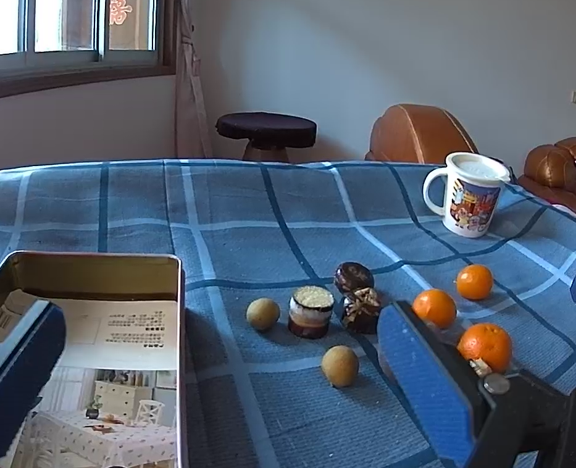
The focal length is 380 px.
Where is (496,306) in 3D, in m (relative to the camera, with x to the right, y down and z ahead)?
(0.221, 0.079, 0.348)

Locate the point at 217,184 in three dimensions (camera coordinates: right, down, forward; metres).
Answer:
(-0.086, -0.060, 0.457)

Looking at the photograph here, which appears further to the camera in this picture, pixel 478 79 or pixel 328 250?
pixel 478 79

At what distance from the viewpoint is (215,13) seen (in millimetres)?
2284

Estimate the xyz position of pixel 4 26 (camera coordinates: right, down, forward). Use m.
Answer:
(-1.030, -0.766, 0.944)

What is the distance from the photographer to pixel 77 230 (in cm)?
36.4

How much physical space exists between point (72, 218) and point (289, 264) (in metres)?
0.24

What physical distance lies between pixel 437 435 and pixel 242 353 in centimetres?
19.9

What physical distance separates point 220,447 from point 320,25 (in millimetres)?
2554

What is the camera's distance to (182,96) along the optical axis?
2286 mm

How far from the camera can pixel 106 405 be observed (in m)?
0.20

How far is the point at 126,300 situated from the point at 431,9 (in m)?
2.59

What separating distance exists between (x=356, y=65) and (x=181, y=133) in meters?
1.27

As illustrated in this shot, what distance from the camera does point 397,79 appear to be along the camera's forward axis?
2.31 meters

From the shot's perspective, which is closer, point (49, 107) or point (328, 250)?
point (328, 250)

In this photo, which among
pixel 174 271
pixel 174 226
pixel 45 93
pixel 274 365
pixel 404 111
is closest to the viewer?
pixel 274 365

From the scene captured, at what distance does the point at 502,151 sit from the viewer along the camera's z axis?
2381 millimetres

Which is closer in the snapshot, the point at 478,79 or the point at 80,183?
the point at 80,183

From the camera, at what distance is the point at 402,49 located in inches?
87.56

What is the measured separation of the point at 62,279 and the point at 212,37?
8.341 feet

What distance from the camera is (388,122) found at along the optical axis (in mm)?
1759

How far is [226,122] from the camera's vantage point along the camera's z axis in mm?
2107

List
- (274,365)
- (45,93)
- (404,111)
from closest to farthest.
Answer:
(274,365)
(45,93)
(404,111)
